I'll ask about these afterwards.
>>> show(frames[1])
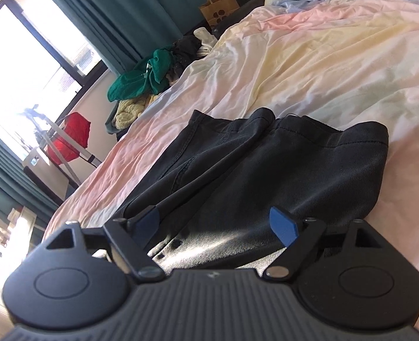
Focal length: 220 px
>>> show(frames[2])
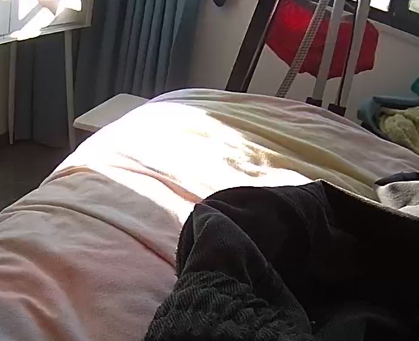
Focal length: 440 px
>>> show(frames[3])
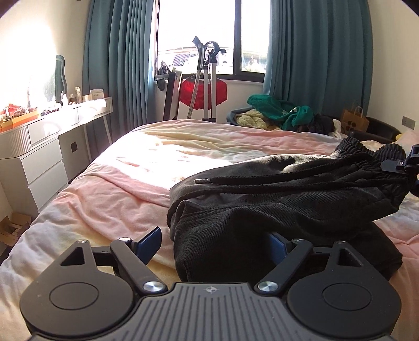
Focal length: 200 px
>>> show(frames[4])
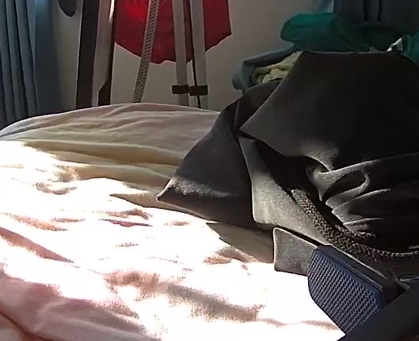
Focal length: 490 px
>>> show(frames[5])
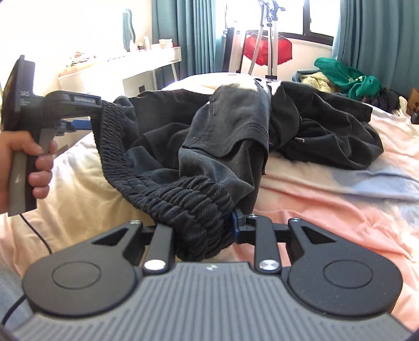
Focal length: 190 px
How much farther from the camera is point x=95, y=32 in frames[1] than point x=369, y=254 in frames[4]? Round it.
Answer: 0.9 meters
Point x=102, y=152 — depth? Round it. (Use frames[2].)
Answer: 0.5 meters
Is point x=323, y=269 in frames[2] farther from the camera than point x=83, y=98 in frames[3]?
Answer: No
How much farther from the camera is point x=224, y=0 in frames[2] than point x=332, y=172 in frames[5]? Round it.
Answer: 1.5 meters
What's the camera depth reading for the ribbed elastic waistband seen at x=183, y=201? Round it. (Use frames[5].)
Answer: 0.1 meters
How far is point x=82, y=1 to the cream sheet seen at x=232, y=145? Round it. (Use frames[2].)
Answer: 1.4 meters
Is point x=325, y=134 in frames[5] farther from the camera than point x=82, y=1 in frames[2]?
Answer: No
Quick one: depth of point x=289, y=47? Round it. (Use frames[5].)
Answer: 1.2 meters
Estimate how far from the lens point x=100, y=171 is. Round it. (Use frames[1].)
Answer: 0.7 meters
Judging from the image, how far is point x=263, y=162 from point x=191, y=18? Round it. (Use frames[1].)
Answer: 1.8 meters
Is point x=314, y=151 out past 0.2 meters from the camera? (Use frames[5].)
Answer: Yes
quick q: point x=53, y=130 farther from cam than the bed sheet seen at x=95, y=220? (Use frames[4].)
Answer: Yes
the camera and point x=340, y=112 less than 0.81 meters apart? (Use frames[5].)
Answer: Yes
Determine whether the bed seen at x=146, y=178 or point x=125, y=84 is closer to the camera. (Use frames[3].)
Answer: The bed seen at x=146, y=178
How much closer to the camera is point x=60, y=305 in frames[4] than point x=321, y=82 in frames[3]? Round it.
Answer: 1.2 meters
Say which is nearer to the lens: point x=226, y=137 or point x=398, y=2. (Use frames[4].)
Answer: Point x=226, y=137
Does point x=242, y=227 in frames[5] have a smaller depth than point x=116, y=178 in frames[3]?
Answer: Yes
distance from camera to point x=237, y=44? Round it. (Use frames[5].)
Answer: 1.1 meters
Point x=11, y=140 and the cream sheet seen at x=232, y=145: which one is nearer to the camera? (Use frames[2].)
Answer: The cream sheet seen at x=232, y=145
